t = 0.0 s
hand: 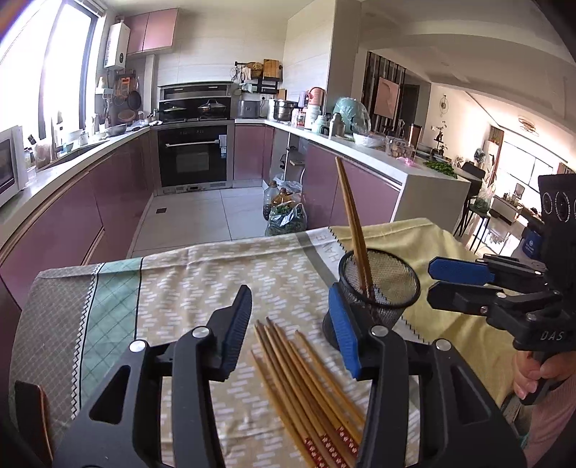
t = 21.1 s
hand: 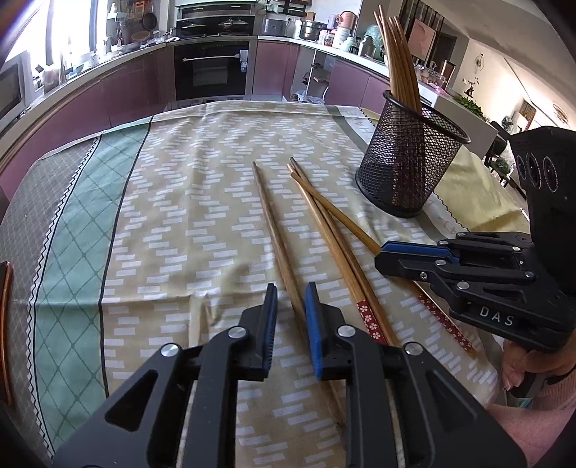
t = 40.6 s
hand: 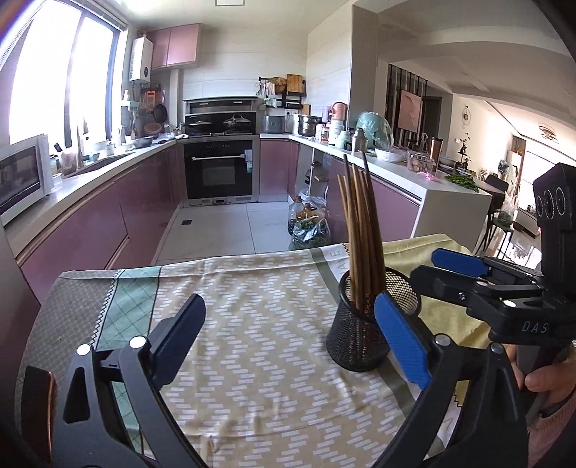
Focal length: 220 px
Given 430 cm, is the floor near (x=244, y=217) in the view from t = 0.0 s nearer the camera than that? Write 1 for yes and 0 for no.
1
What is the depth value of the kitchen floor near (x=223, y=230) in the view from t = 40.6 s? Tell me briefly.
Maybe 195.5 cm.
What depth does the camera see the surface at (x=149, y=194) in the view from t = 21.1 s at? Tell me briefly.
Roughly 16.5 cm from the viewpoint.
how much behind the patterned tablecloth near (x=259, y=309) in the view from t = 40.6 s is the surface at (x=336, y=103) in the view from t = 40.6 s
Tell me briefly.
129.3 cm behind.
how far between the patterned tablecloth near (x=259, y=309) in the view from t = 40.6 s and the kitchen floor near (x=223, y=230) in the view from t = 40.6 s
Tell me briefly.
175.6 cm
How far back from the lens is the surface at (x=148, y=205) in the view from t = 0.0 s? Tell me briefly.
Close to 190.3 cm.
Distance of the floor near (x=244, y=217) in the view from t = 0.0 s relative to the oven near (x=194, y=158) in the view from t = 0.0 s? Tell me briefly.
I get 91.5 cm.
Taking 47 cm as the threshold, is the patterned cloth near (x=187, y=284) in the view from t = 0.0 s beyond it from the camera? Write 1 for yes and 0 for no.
0
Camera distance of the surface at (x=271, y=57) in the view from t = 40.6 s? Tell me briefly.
That's 219.0 cm.
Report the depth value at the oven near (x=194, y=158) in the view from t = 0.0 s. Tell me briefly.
Close to 211.3 cm.
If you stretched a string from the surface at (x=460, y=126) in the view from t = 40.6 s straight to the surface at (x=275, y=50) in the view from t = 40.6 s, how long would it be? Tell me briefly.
They're about 395.1 cm apart.
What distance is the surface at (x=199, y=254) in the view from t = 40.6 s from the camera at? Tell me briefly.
It's roughly 161.3 cm from the lens.
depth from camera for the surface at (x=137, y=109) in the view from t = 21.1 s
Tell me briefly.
I'd estimate 105.6 cm.
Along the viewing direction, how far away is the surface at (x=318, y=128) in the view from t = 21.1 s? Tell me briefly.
Depth: 28.1 cm.
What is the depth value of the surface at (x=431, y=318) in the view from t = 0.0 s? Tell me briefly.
Looks like 25.7 cm.
